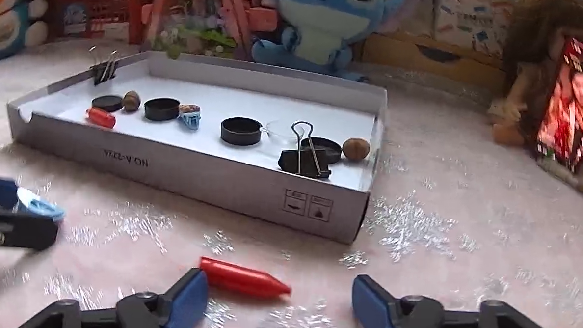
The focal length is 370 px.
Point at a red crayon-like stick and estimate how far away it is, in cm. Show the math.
Pixel: (253, 282)
Endpoints: (200, 269), (290, 292)
Size in the image = √((290 - 200)² + (292 - 269)²) = 93 px
True size ≈ 4.2 cm
Depth = focal length · true size / size in the image = 370 · 4.2 / 93 = 16.7 cm
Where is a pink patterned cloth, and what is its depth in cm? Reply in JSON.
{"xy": [465, 222], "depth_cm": 23.4}
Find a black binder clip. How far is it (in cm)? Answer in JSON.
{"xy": [103, 71], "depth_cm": 35.2}
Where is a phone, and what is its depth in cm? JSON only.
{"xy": [580, 87], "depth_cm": 32.3}
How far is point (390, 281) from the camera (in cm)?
18.2
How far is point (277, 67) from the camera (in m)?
0.395
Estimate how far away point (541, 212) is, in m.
0.256
